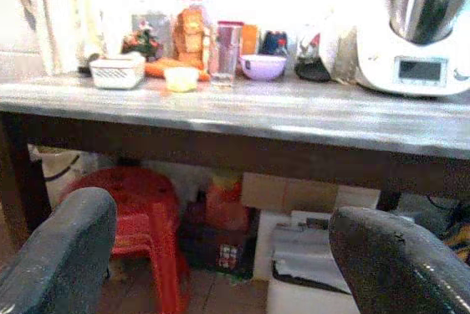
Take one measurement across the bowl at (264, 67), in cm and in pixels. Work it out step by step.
Actual size: about 12.1 cm
Endpoints: (242, 67), (284, 67)
Apparent size = 284 - 242 = 42 px
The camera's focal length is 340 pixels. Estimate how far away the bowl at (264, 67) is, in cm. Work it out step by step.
Distance = focal length * actual size / apparent size = 340 * 12.1 / 42 = 98.0 cm
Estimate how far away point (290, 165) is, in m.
0.591
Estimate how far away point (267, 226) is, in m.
1.126
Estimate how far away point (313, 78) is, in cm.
100.6
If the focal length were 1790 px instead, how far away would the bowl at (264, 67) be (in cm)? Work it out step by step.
Distance = focal length * actual size / apparent size = 1790 * 12.1 / 42 = 515.7 cm
